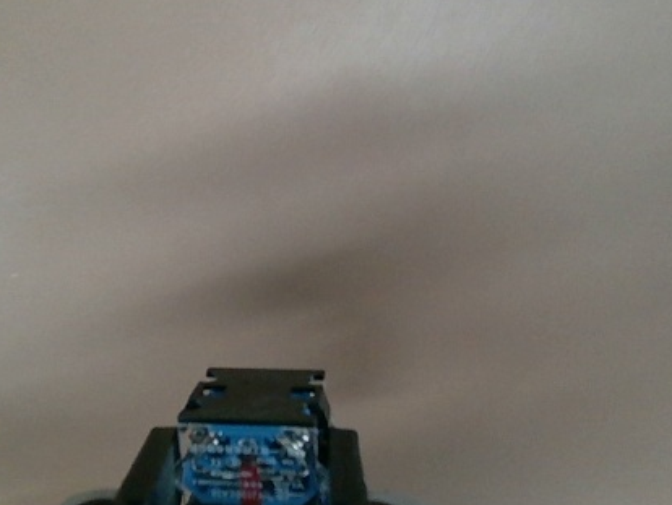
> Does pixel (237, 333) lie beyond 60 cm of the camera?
Nope
